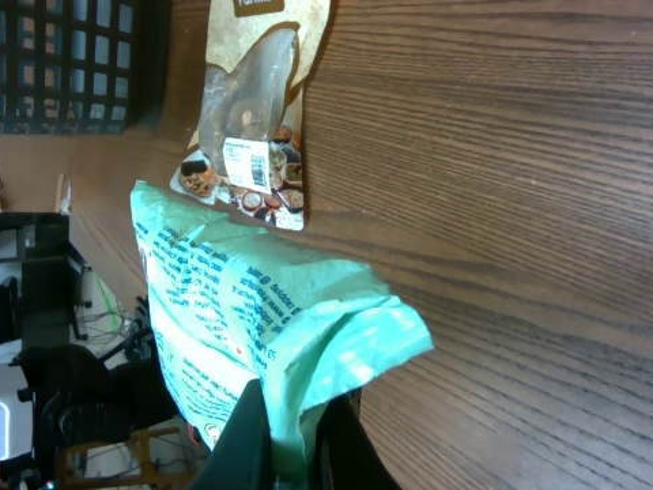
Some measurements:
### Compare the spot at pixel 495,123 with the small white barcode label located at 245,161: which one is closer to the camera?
The spot at pixel 495,123.

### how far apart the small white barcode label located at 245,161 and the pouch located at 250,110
4 cm.

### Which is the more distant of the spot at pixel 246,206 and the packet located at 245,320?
The spot at pixel 246,206.

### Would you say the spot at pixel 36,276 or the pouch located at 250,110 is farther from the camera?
The spot at pixel 36,276.

